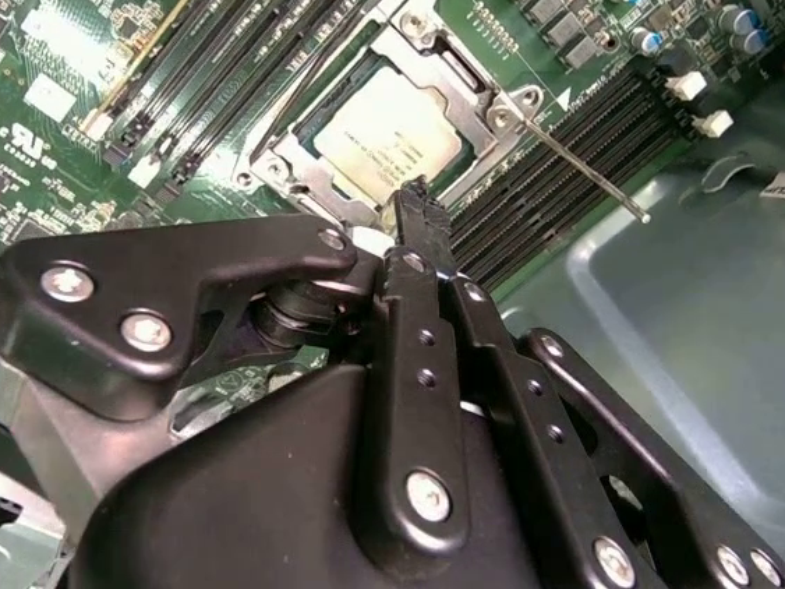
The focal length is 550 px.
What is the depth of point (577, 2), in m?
0.18
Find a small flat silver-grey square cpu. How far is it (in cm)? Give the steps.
Position in the image: (386, 138)
Endpoints: (341, 183), (434, 99)
Span in pixels = sqrt((434 - 341)^2 + (183 - 99)^2) = 125 px
Actual span: about 4.5 cm
Depth = focal length * actual span / span in pixels = 550 * 4.5 / 125 = 19.8 cm
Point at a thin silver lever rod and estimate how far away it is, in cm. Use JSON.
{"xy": [587, 172], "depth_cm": 20.9}
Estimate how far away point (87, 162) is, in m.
0.20
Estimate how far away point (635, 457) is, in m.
0.10
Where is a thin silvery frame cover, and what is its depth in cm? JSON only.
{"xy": [465, 80], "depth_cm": 19.0}
